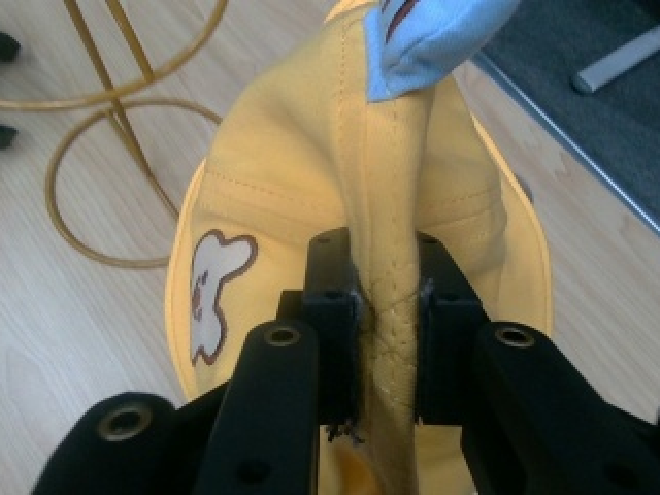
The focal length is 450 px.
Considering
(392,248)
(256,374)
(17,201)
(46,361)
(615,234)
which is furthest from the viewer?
(615,234)

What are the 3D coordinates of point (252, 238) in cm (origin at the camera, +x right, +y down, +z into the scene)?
(-2.4, -0.3, 13.8)

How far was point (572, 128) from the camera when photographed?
1.235 meters

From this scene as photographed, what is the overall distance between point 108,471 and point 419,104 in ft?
0.245

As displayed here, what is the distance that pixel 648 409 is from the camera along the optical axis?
1.110 feet

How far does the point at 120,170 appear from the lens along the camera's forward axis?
0.369 m

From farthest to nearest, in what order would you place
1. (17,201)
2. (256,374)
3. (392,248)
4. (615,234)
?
1. (615,234)
2. (17,201)
3. (392,248)
4. (256,374)

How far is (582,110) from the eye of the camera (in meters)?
1.263

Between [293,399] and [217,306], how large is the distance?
0.279 feet

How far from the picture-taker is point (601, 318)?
0.362 m

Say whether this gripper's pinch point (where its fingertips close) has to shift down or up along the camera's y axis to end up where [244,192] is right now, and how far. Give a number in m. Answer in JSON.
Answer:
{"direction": "up", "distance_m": 0.023}

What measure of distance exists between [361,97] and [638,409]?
14.64 inches

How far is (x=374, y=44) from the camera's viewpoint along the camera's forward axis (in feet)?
0.271

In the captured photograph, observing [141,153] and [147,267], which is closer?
[147,267]

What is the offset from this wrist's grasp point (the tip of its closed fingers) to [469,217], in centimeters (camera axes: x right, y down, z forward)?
(3.6, -1.6, 3.0)

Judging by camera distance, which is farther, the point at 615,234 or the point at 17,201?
the point at 615,234

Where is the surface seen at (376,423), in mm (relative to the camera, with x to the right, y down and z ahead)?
(9, 34, 85)

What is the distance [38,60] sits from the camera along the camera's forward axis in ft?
1.318

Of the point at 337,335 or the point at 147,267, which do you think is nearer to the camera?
the point at 337,335

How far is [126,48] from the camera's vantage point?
418 mm

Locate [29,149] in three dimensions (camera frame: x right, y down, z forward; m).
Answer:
(-0.248, -0.081, 0.367)

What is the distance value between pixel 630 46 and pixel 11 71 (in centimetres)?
157.0

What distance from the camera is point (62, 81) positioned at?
15.60 inches

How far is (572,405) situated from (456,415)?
0.027m

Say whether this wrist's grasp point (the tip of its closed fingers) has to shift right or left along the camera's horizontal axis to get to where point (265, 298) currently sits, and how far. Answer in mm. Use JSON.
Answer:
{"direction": "left", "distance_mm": 27}

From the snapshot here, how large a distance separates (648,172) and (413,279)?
142.9 centimetres

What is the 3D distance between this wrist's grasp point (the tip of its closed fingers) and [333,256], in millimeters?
20
